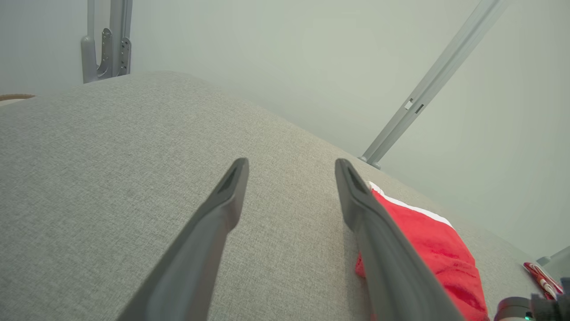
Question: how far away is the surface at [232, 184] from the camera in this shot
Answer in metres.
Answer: 0.093m

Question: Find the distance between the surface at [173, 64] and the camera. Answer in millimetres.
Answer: 736mm

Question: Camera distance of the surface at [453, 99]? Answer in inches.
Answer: 25.9in

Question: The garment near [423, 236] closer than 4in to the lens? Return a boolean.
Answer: false

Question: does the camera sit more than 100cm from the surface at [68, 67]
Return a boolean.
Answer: false

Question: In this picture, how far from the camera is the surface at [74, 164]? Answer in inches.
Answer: 7.6in

